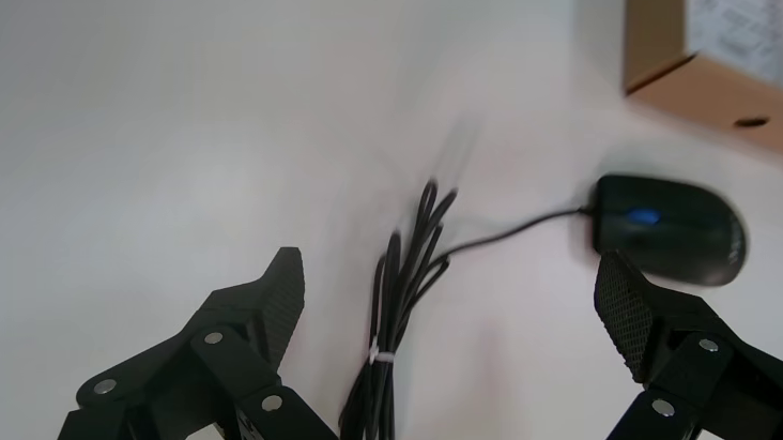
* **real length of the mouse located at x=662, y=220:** 82 millimeters
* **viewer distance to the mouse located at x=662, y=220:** 239 millimeters
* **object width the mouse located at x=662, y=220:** 50 millimeters
